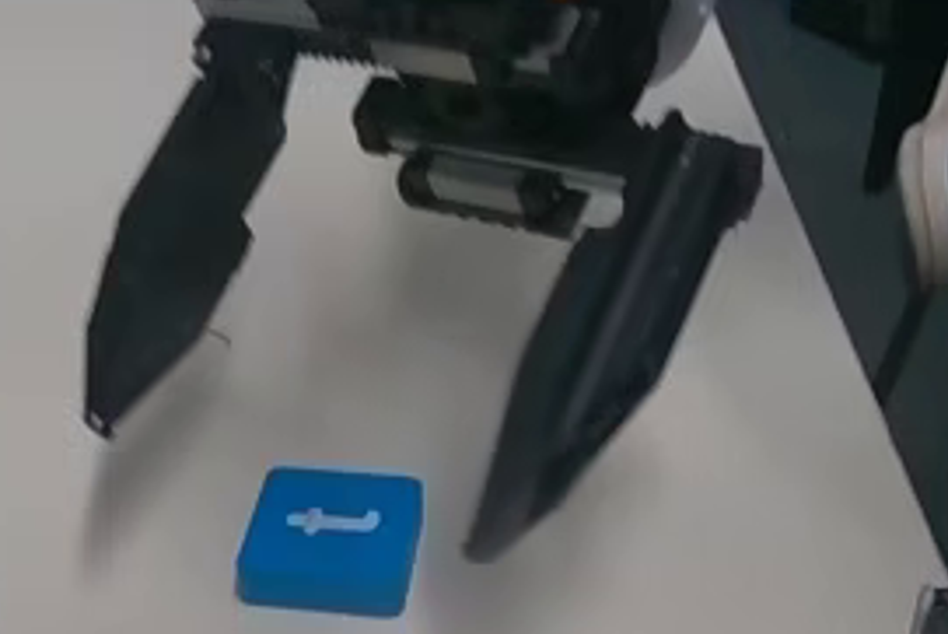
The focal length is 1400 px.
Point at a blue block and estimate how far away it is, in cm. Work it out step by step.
Location: (330, 544)
Edge pixels: (245, 532), (415, 549)
Span in the image = sqrt((415 - 245)^2 + (549 - 532)^2) = 171 px
True span: about 3.2 cm
Depth = focal length * true span / span in the image = 1400 * 3.2 / 171 = 26.2 cm
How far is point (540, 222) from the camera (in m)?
0.262
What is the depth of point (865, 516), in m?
0.267
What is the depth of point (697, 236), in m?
0.229
